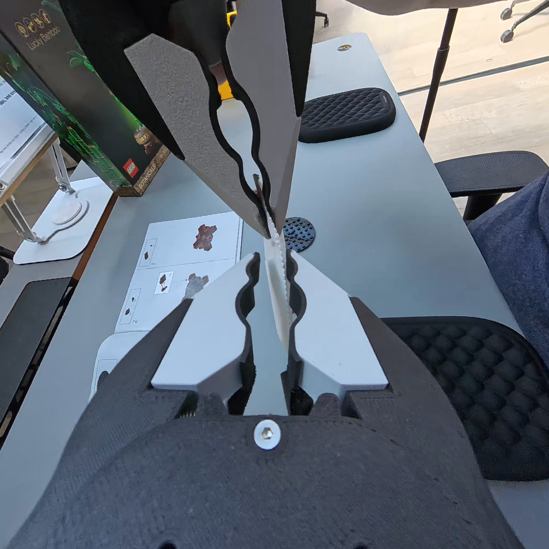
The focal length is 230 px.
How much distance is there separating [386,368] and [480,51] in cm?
279.2

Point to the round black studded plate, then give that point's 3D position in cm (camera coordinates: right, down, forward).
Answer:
(298, 234), at (3.5, -5.8, 33.5)

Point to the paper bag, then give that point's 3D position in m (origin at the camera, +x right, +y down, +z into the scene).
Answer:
(277, 285), at (0.002, 0.007, 0.150)

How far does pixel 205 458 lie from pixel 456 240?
0.345 meters

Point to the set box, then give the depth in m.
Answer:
(74, 113), 0.332 m

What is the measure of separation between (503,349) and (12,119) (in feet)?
2.191

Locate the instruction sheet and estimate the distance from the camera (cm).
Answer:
(190, 267), 34.8 cm

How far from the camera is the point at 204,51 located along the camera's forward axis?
116 mm

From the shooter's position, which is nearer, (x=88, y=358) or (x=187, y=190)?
(x=88, y=358)

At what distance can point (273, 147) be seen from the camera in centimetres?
11.2

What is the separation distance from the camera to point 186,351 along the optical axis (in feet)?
0.241

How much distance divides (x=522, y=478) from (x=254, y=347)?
0.237m

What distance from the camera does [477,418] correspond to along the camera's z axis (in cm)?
18.7

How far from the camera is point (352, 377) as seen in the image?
6.5 cm

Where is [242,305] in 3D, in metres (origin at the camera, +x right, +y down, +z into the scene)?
(-0.014, 0.013, 0.098)

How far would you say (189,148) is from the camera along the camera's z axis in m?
0.108

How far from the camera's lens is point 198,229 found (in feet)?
1.262

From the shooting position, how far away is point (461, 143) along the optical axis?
4.316ft

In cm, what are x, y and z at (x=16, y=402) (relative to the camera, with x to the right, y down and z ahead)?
(-34.2, 16.9, 30.6)

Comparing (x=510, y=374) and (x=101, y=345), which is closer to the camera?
(x=510, y=374)

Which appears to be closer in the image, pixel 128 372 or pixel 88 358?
pixel 128 372
